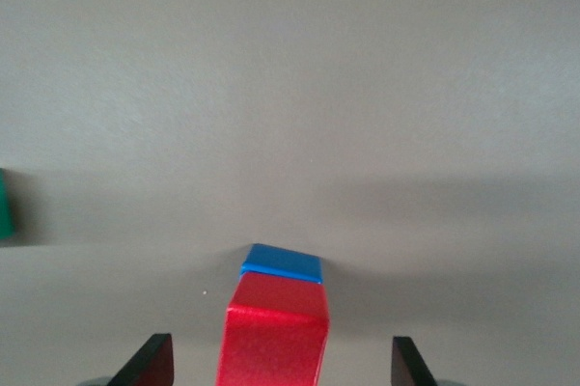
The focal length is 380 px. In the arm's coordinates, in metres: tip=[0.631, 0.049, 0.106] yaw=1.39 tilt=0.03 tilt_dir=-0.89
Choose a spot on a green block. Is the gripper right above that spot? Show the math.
Green block: pixel (7, 230)
Where the gripper would land: (286, 346)
Error right in the image ~ -0.206 m
Error up in the image ~ 0.035 m
Image right, in the arm's axes = (cos(yaw), sin(yaw)) = (cos(1.39), sin(1.39)) = (0.180, 0.984)
Image up, in the arm's axes = (-sin(yaw), cos(yaw)) = (-0.984, 0.180)
Move = error right * image right + error up * image up = -0.206 * (0.180, 0.984) + 0.035 * (-0.984, 0.180) = (-0.072, -0.196) m
New position = tip + move = (0.631, 0.049) + (-0.072, -0.196) = (0.559, -0.147) m
Distance to move = sqrt((-0.072)**2 + (-0.196)**2) = 0.209 m
Lined up (within 0.02 m)? 0.209 >= 0.02, so no
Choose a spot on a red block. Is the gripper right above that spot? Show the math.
Red block: pixel (275, 333)
Where the gripper would land: (286, 346)
Error right in the image ~ -0.005 m
Error up in the image ~ 0.006 m
Image right, in the arm's axes = (cos(yaw), sin(yaw)) = (cos(1.39), sin(1.39)) = (0.180, 0.984)
Image up, in the arm's axes = (-sin(yaw), cos(yaw)) = (-0.984, 0.180)
Move = error right * image right + error up * image up = -0.005 * (0.180, 0.984) + 0.006 * (-0.984, 0.180) = (-0.007, -0.004) m
New position = tip + move = (0.631, 0.049) + (-0.007, -0.004) = (0.624, 0.045) m
Distance to move = sqrt((-0.007)**2 + (-0.004)**2) = 0.008 m
Lined up (within 0.02 m)? 0.008 < 0.02, so yes
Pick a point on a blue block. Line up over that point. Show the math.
Blue block: pixel (264, 259)
Where the gripper would land: (286, 346)
Error right in the image ~ -0.020 m
Error up in the image ~ 0.018 m
Image right, in the arm's axes = (cos(yaw), sin(yaw)) = (cos(1.39), sin(1.39)) = (0.180, 0.984)
Image up, in the arm's axes = (-sin(yaw), cos(yaw)) = (-0.984, 0.180)
Move = error right * image right + error up * image up = -0.020 * (0.180, 0.984) + 0.018 * (-0.984, 0.180) = (-0.021, -0.016) m
New position = tip + move = (0.631, 0.049) + (-0.021, -0.016) = (0.610, 0.033) m
Distance to move = sqrt((-0.021)**2 + (-0.016)**2) = 0.026 m
Lined up before the move (within 0.02 m)? 0.026 >= 0.02, so no
